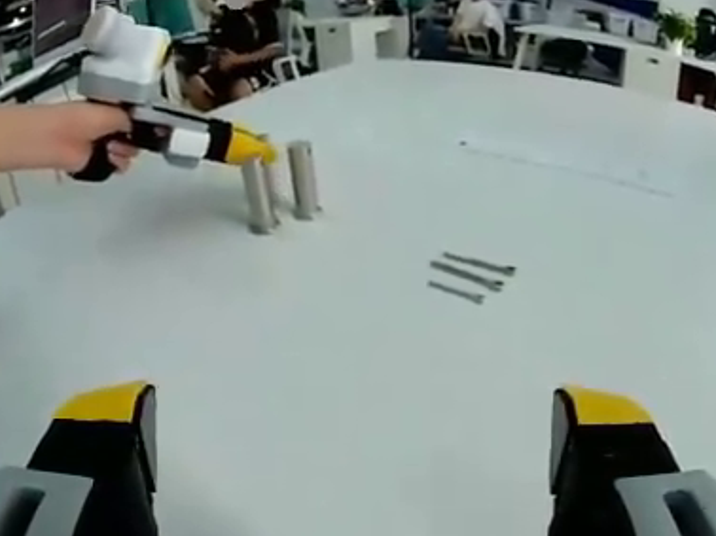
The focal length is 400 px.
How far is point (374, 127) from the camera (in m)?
0.542
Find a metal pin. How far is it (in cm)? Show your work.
Pixel: (252, 169)
Edges: (252, 158), (263, 233)
Span in pixels = √((263 - 252)² + (233 - 158)²) = 76 px
Physical span ≈ 6.3 cm
Distance = focal length × physical span / span in pixels = 400 × 6.3 / 76 = 33.2 cm
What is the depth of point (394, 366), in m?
0.201
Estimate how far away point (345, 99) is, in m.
0.700
